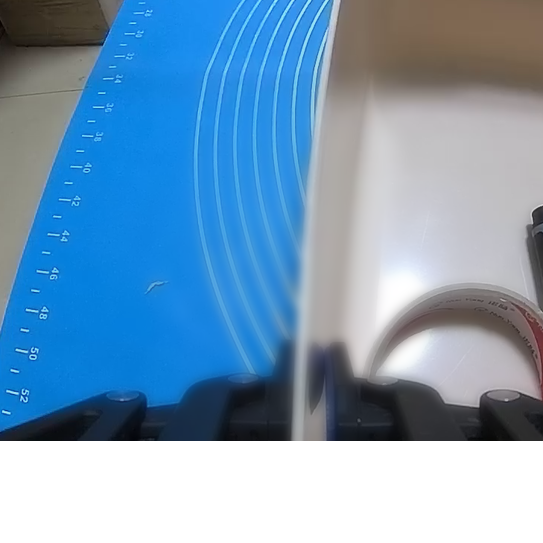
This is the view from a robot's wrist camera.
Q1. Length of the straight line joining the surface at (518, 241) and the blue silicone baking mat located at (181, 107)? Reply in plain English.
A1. That's roughly 0.182 m.

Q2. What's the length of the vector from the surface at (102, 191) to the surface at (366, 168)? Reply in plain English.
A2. Around 0.128 m, point to point.

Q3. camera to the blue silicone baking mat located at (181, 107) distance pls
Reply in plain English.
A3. The blue silicone baking mat located at (181, 107) sits about 0.287 m away.

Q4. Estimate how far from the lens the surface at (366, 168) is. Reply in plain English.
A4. Its depth is about 0.251 m.

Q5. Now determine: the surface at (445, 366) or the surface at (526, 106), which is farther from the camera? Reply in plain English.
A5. That would be the surface at (526, 106).

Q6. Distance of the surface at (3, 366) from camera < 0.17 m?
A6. nope

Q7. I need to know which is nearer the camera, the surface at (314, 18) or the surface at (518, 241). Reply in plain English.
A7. The surface at (518, 241) sits closer.

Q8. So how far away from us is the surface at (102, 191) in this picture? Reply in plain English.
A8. Roughly 0.265 m.

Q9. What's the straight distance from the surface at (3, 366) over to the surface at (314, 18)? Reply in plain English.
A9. Best guess: 0.252 m.

